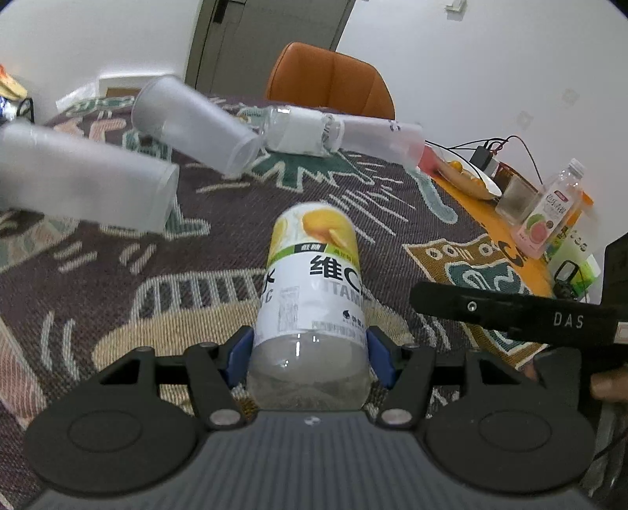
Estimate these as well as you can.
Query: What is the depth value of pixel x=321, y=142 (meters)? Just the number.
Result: 0.364
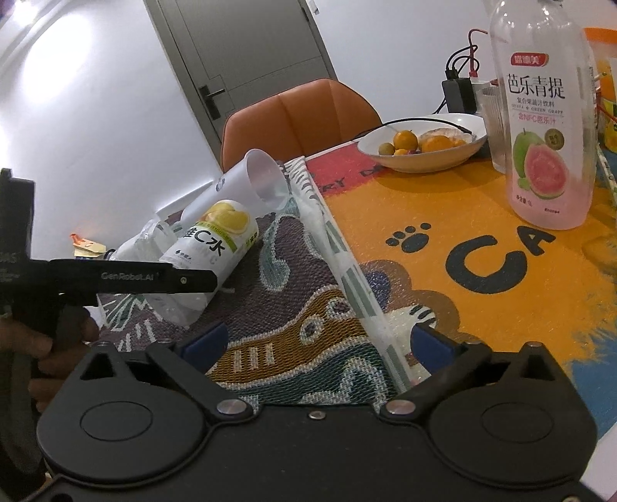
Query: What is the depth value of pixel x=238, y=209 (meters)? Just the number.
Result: 0.284
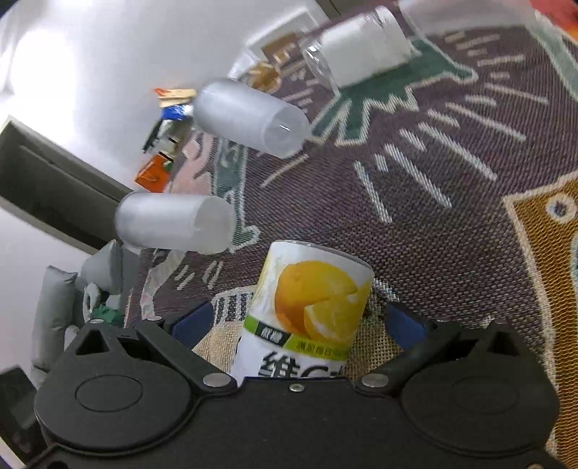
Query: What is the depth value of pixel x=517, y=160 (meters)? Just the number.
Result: 0.125
